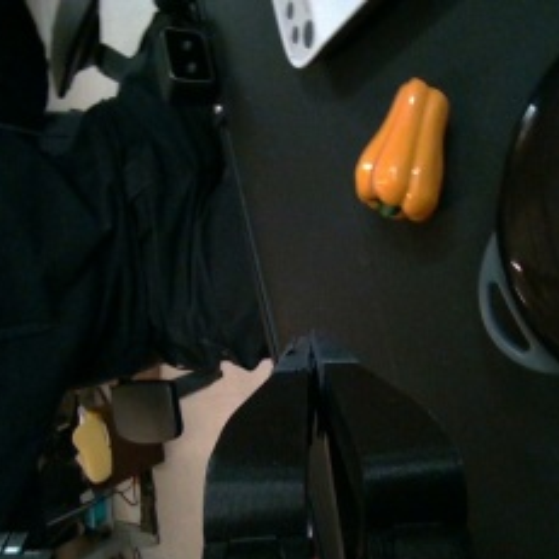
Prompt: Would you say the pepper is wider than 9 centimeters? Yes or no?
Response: No.

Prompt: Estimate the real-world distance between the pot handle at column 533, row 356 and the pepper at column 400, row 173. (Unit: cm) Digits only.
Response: 9.8

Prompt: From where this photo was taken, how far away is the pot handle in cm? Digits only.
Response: 17.3

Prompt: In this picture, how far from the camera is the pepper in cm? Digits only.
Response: 21.3

